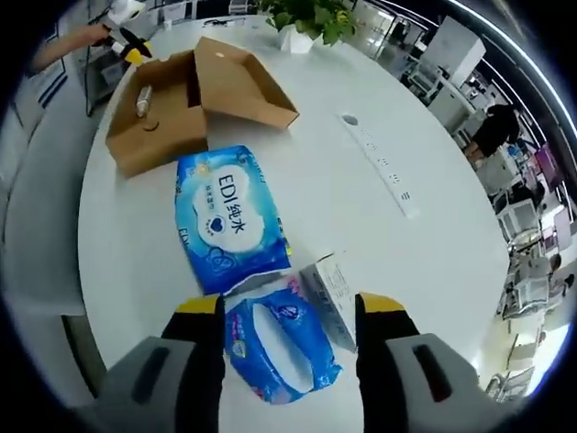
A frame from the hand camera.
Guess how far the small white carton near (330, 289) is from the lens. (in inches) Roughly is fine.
7 inches
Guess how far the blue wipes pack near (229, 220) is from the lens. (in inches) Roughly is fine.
8 inches
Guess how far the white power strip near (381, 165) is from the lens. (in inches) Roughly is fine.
14 inches
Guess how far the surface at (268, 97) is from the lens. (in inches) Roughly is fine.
13 inches
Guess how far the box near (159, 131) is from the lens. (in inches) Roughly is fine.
8 inches
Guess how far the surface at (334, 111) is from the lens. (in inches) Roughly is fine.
15 inches
